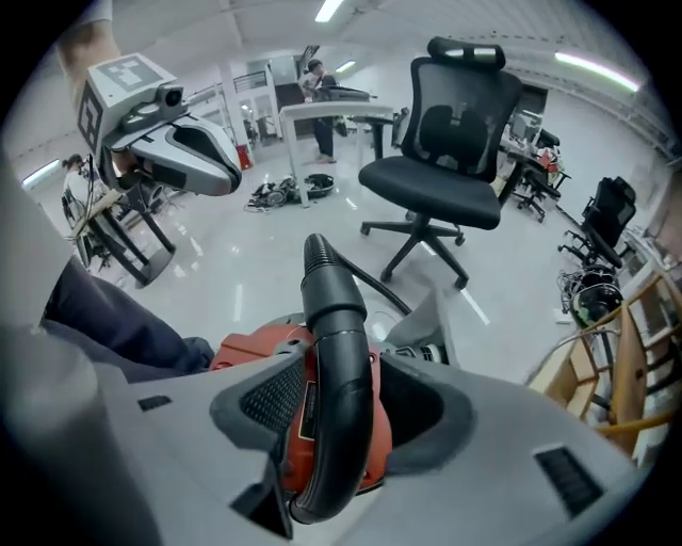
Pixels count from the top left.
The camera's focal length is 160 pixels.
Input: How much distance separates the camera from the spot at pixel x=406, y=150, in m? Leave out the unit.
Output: 0.669
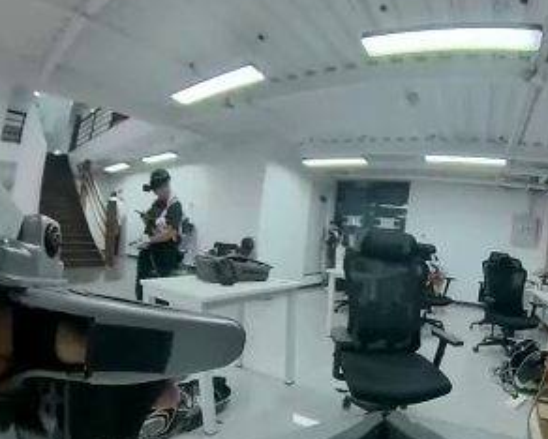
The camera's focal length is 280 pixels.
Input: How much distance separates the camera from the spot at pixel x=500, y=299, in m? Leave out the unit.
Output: 2.334
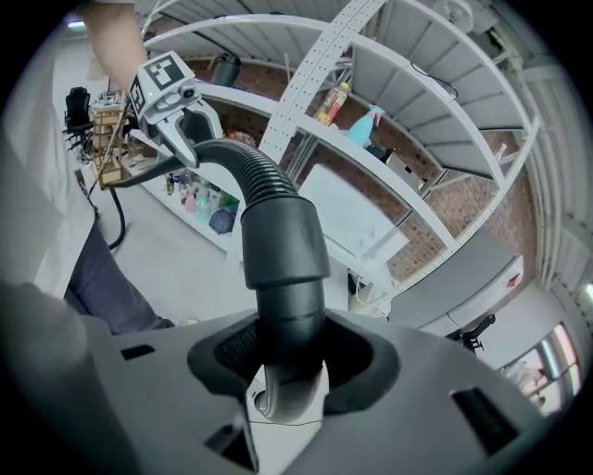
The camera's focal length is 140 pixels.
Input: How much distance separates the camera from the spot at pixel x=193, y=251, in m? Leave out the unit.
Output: 0.877
